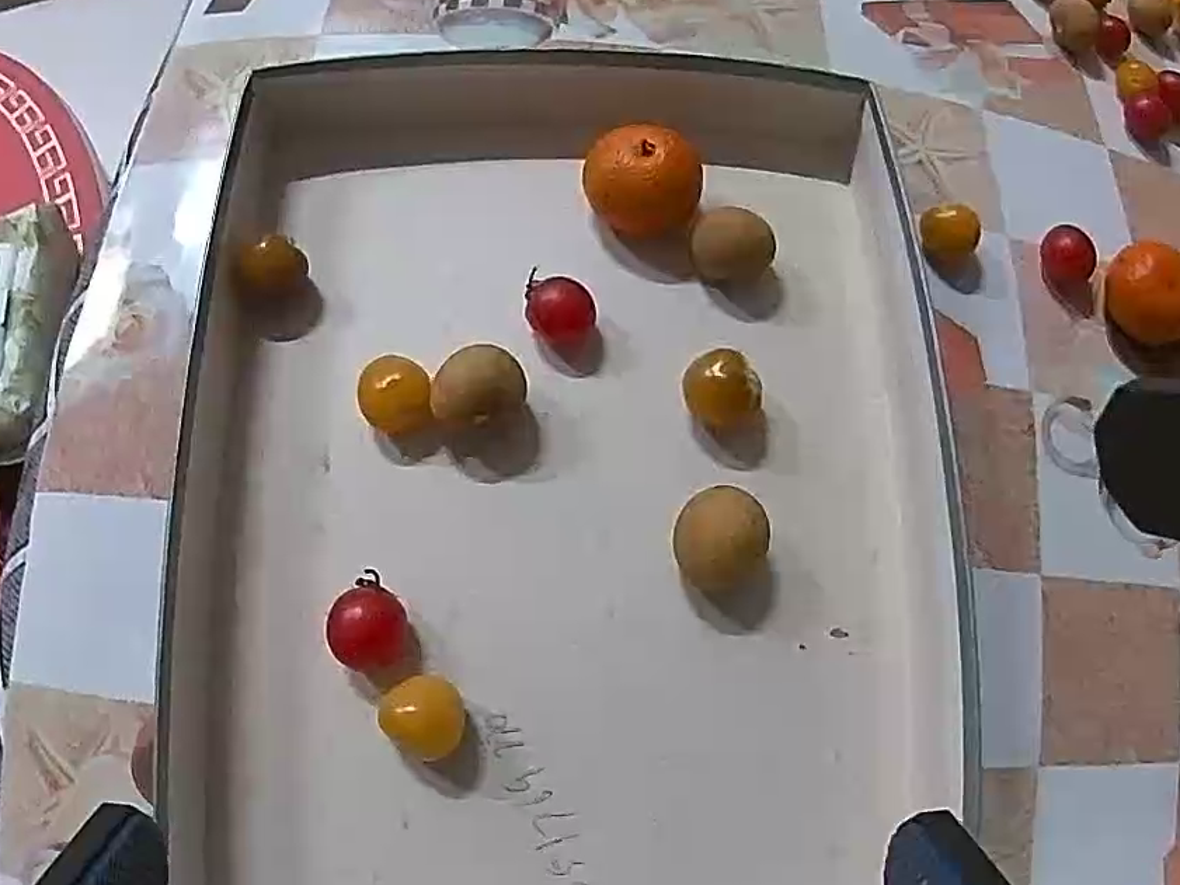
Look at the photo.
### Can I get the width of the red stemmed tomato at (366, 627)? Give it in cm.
approximately 2.5 cm

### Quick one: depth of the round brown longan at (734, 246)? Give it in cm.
approximately 24.0 cm

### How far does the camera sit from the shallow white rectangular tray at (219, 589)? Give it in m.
approximately 0.237 m

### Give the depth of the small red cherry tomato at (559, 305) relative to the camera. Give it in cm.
approximately 23.8 cm

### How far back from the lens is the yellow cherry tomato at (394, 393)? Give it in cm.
approximately 23.2 cm

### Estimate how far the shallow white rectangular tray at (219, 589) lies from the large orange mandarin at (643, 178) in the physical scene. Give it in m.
approximately 0.171 m

